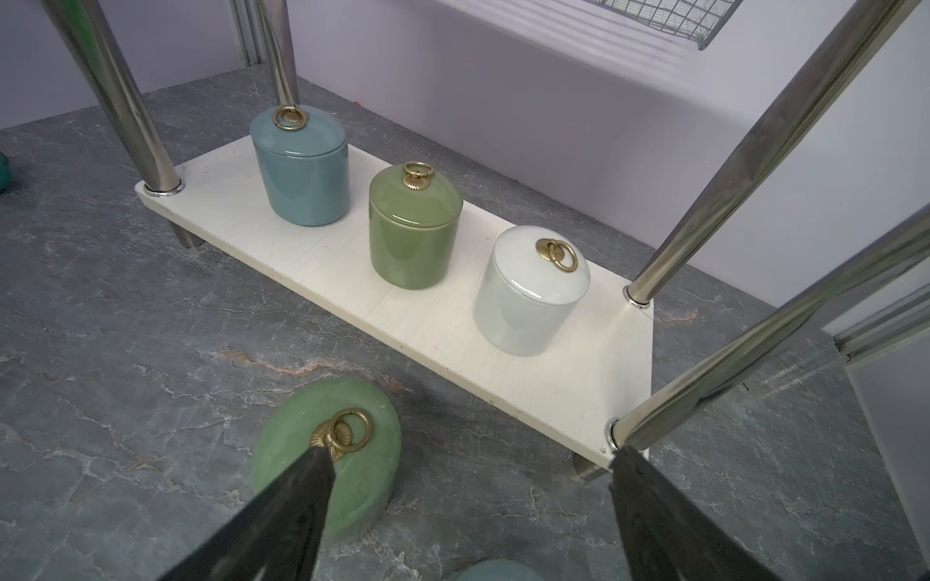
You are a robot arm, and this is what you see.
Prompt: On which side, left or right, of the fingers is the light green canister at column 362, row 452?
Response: Left

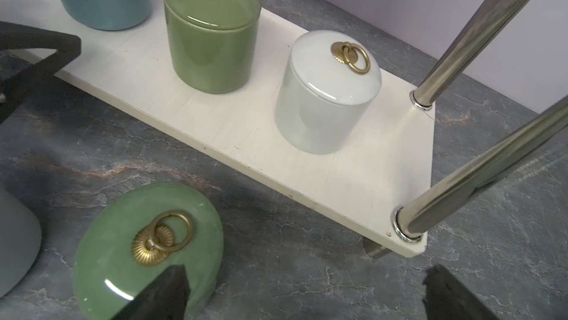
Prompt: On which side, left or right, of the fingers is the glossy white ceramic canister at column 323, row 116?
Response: Right

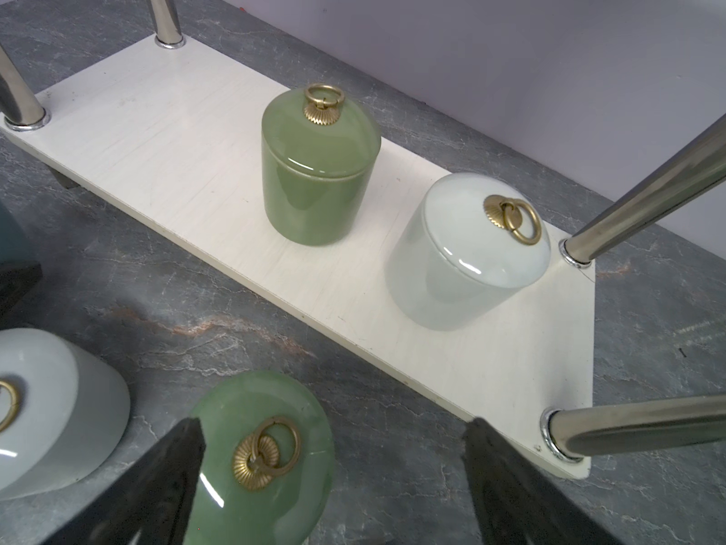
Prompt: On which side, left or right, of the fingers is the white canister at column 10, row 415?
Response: Left

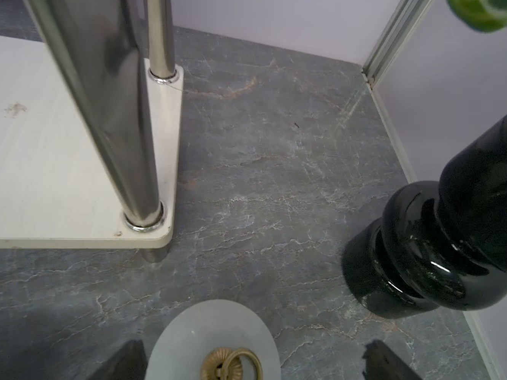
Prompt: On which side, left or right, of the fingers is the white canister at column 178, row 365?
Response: Left

